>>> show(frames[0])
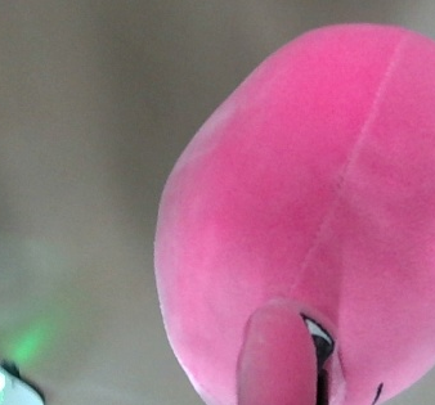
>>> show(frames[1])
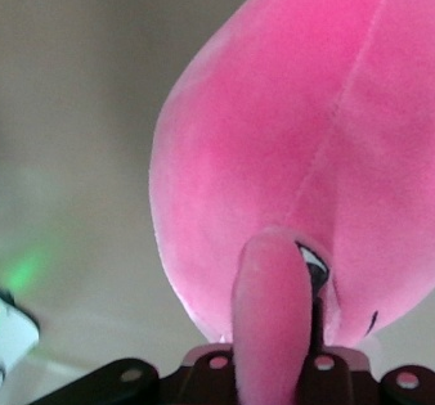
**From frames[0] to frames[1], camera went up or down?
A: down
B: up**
A

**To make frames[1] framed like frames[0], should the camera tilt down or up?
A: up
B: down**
A

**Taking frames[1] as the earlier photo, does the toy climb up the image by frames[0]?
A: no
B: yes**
A

